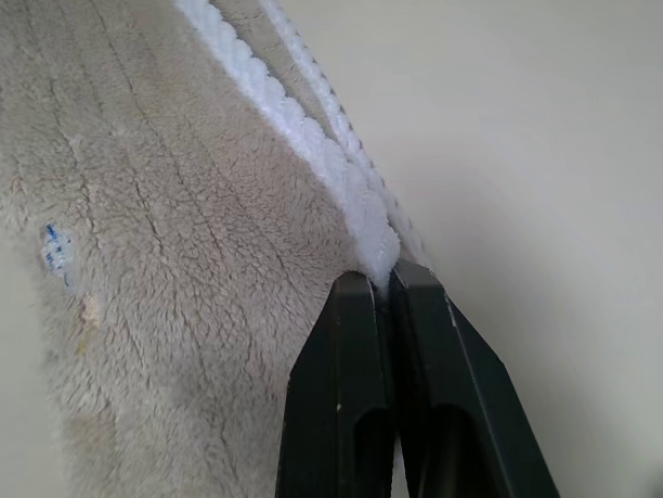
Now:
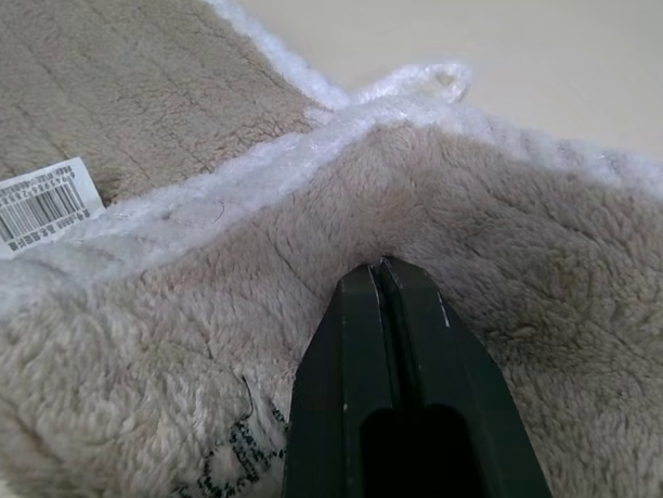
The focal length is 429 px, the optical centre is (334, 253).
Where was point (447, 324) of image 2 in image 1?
on the gripper
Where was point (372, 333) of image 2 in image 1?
on the gripper
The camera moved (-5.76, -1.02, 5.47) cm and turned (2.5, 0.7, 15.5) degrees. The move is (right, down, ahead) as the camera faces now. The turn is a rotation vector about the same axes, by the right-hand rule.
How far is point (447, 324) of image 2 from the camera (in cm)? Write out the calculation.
Same point in image 1: it moves with the camera, so can't triangulate
Estimated depth ≈ 6.8 cm
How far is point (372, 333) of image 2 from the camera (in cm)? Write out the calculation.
Same point in image 1: it moves with the camera, so can't triangulate
Estimated depth ≈ 6.7 cm
